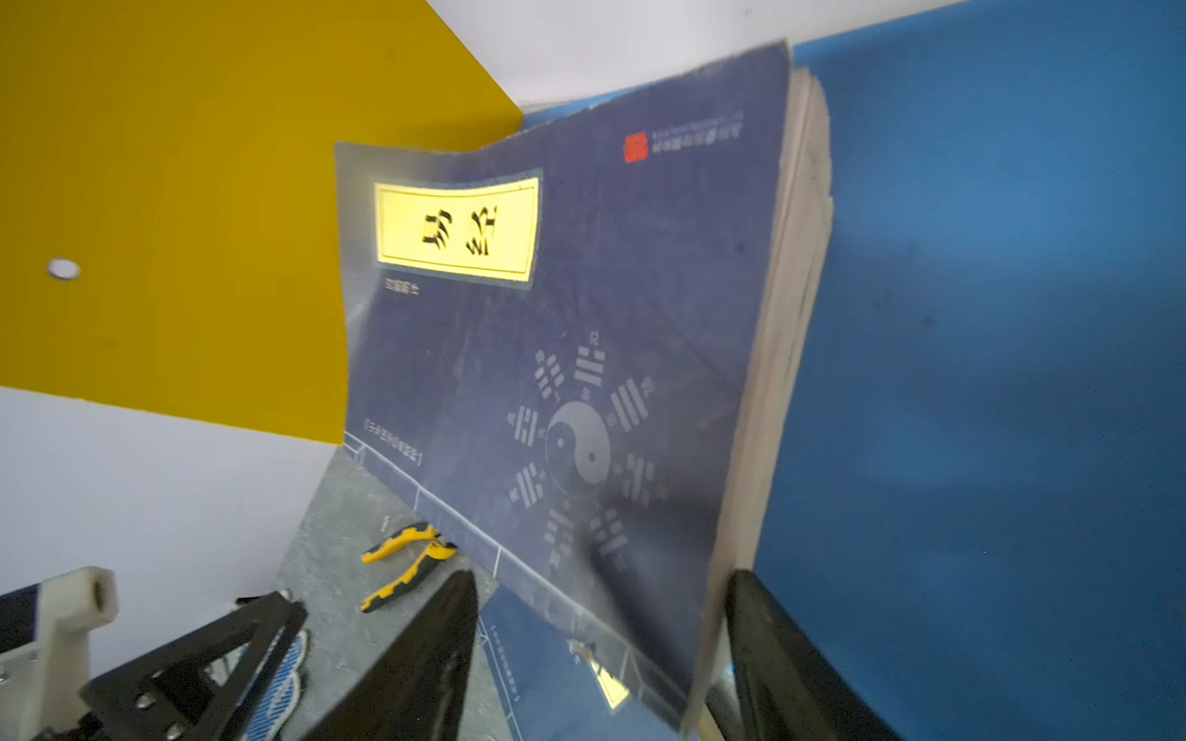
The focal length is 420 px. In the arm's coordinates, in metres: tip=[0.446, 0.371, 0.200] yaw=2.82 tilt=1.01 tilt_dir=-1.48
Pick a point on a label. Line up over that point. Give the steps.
Label: at (442, 230)
Going straight down, the gripper lands at: (602, 593)
Offset right in the picture ~ -0.054 m
Offset up in the picture ~ 0.111 m
Picture right, in the arm's axes = (cos(yaw), sin(yaw)) = (cos(2.82), sin(2.82)) = (-0.949, 0.316)
Picture up, in the arm's axes = (-sin(yaw), cos(yaw)) = (-0.316, -0.949)
Move = offset right * picture right + offset up * picture up = -0.054 * (-0.949, 0.316) + 0.111 * (-0.316, -0.949) = (0.016, -0.122) m
Target = tip + move = (0.446, 0.371) + (0.016, -0.122) = (0.462, 0.249) m
Distance to move = sqrt(0.016**2 + (-0.122)**2) = 0.123 m
Lined up before the move (within 0.02 m)? 0.123 >= 0.02, so no
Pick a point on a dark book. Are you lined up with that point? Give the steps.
Dark book: at (582, 271)
Going straight down, the gripper lands at: (602, 593)
Offset right in the picture ~ 0.007 m (as if seen from straight overhead; perspective puts the point's pixel left of the landing spot)
Offset up in the picture ~ 0.072 m
Picture right, in the arm's axes = (cos(yaw), sin(yaw)) = (cos(2.82), sin(2.82)) = (-0.949, 0.316)
Picture up, in the arm's axes = (-sin(yaw), cos(yaw)) = (-0.316, -0.949)
Move = offset right * picture right + offset up * picture up = 0.007 * (-0.949, 0.316) + 0.072 * (-0.316, -0.949) = (-0.029, -0.066) m
Target = tip + move = (0.446, 0.371) + (-0.029, -0.066) = (0.417, 0.305) m
Distance to move = sqrt((-0.029)**2 + (-0.066)**2) = 0.072 m
Lined up (within 0.02 m)? 0.072 >= 0.02, so no
